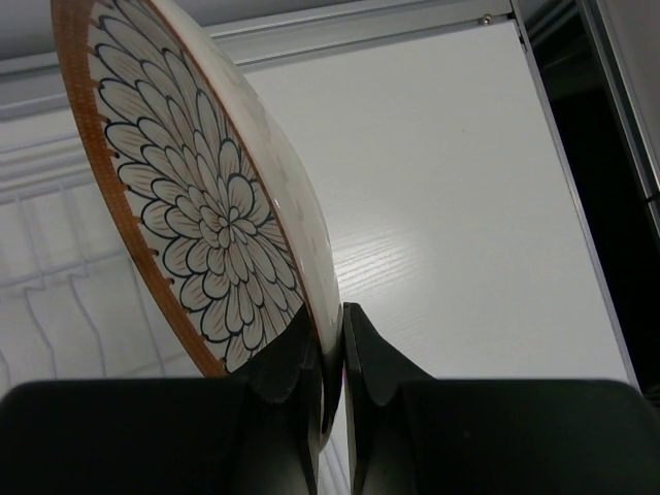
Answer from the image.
> Looking at this photo, what's the depth of the point at (63, 310)? Use mm.
316 mm
> Which is farther away in this picture, the point at (301, 88) or the point at (75, 155)?
The point at (301, 88)
> Given 100 mm, is the point at (179, 372) nearer the camera than that? Yes or no?
No
> Distance of the point at (240, 112) from camera < 60 mm? Yes or no?
No
> Give me the direct distance from the point at (179, 372) to the point at (301, 88). Use mm.
274 mm
> If you measured from the camera, would the point at (632, 142) or the point at (593, 361) be closer?
The point at (593, 361)
> Length of the straight line joining the point at (75, 155) and the point at (240, 112)? Use mm.
310 mm
